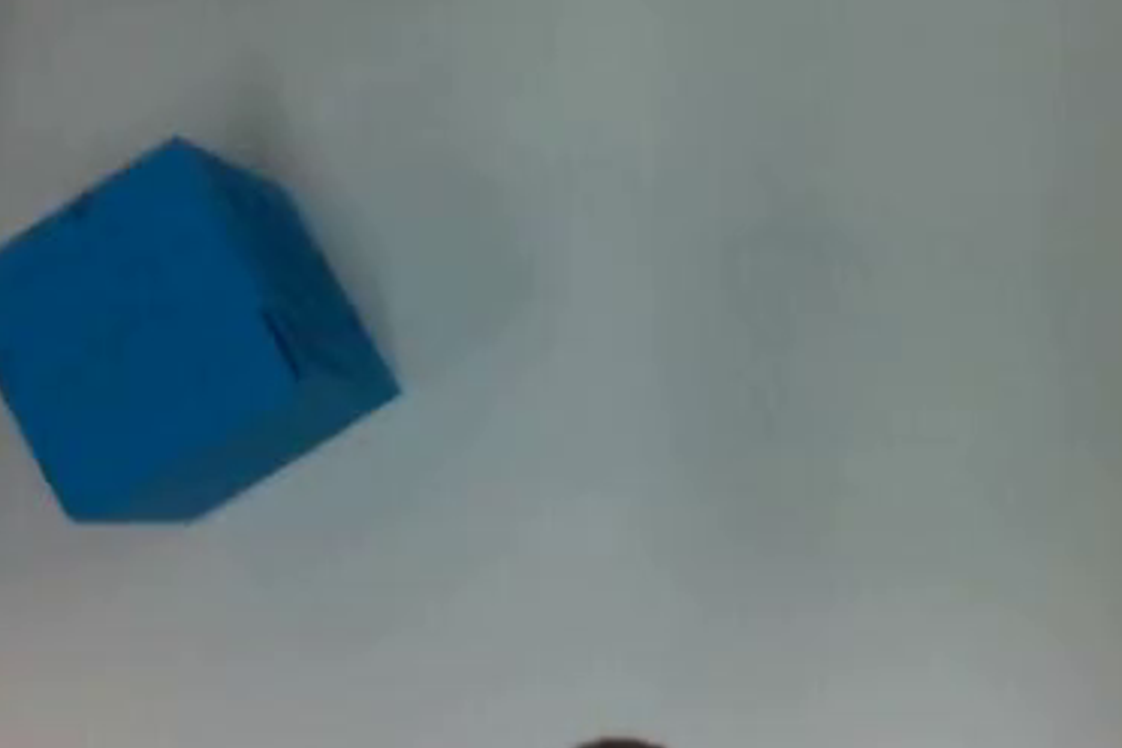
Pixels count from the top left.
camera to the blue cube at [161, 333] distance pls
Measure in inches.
Close to 12.4 inches.
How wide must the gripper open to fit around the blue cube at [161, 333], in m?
I'd put it at 0.064 metres.
